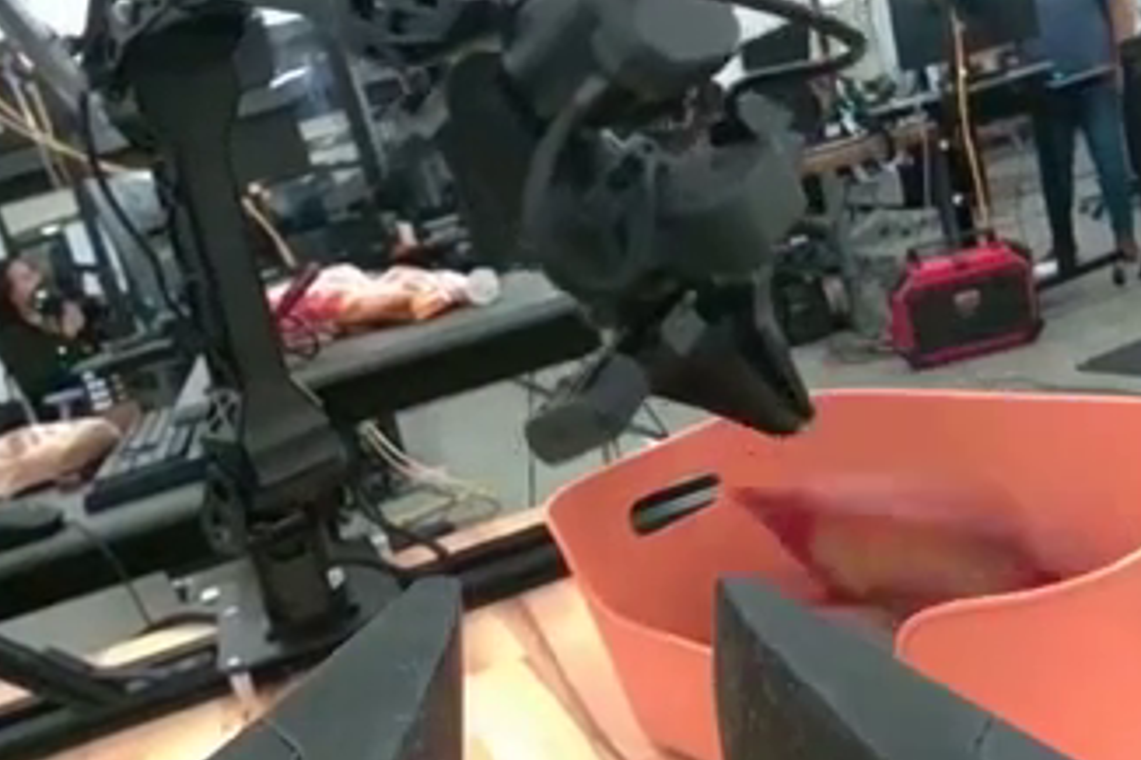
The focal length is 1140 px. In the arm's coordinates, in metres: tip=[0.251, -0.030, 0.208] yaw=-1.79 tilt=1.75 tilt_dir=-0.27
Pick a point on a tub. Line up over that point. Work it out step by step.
Tub: at (960, 611)
Spot straight below the gripper: below the picture
Offset right in the picture ≈ 0.103 m
Offset up in the picture ≈ 0.210 m
Picture right, in the arm's axes = (cos(yaw), sin(yaw)) = (cos(-1.79), sin(-1.79)) = (-0.217, -0.976)
Picture up, in the arm's axes = (-sin(yaw), cos(yaw)) = (0.976, -0.217)
Move = offset right × picture right + offset up × picture up = 0.103 × (-0.217, -0.976) + 0.210 × (0.976, -0.217) = (0.183, -0.146) m
New position = tip + move = (0.251, -0.030) + (0.183, -0.146) = (0.434, -0.176) m
Length of the move = √(0.183² + (-0.146)²) = 0.234 m
Lined up to begin with (within 0.02 m)? 0.234 ≥ 0.02, so no
